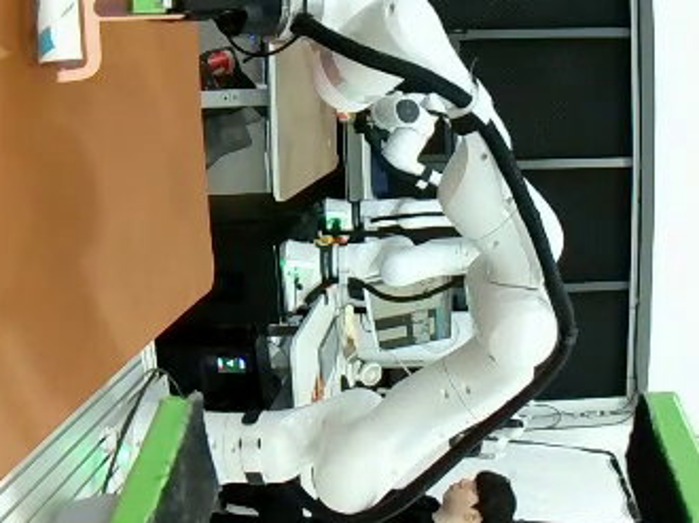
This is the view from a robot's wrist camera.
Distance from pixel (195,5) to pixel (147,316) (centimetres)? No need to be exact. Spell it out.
Forty-three centimetres.
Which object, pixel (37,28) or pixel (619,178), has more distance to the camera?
Pixel (619,178).
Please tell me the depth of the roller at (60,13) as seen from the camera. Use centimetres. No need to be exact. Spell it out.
Sixty-six centimetres.
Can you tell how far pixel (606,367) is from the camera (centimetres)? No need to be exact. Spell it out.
Three hundred seventy-eight centimetres.
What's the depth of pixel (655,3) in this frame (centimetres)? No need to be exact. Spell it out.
Three hundred eleven centimetres.
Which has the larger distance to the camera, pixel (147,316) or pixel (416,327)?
Pixel (416,327).
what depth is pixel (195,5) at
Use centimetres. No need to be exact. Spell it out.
Seventy-six centimetres.
